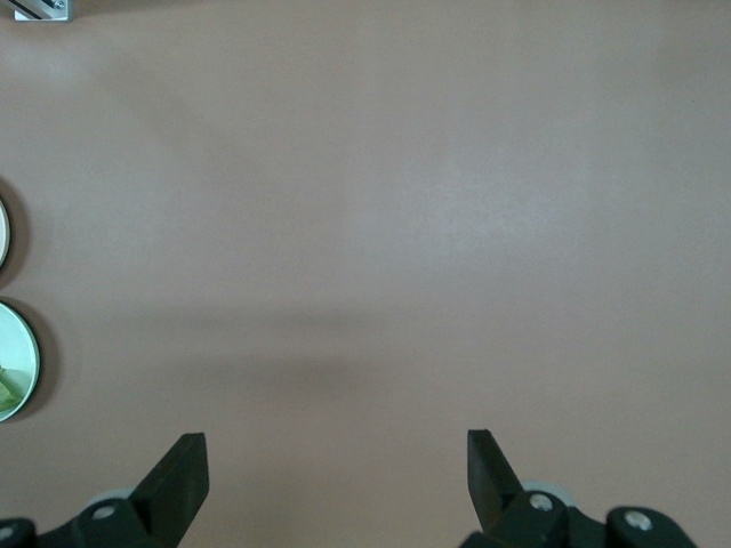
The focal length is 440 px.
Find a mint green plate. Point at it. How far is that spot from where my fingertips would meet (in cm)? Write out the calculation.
Where the fingertips would meet: at (339, 436), depth ≈ 16.4 cm
Mint green plate: at (18, 348), depth ≈ 66.2 cm
Forward = object depth − fingertip depth = 66.2 − 16.4 = 49.8 cm
Right of the fingertips ≈ -51.8 cm
Down from the fingertips ≈ 5.1 cm
Distance = √(forward² + right² + down²) = √(49.8² + (-51.8)² + 5.1²) = 72.0 cm
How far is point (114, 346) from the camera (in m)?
0.661
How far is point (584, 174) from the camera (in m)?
0.594
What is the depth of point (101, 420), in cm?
67.2
